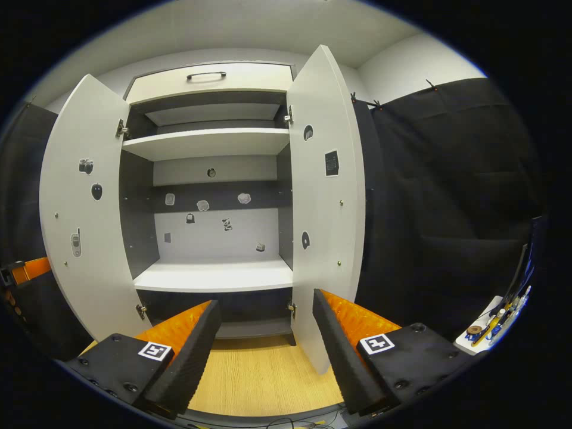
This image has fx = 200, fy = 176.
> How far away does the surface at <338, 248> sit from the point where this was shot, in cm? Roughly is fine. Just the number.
16
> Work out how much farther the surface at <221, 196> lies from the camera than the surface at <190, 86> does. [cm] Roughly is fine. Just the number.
17
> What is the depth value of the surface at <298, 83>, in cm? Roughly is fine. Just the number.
21
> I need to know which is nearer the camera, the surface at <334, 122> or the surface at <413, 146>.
surface at <334, 122>
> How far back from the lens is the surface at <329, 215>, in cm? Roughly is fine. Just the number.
18
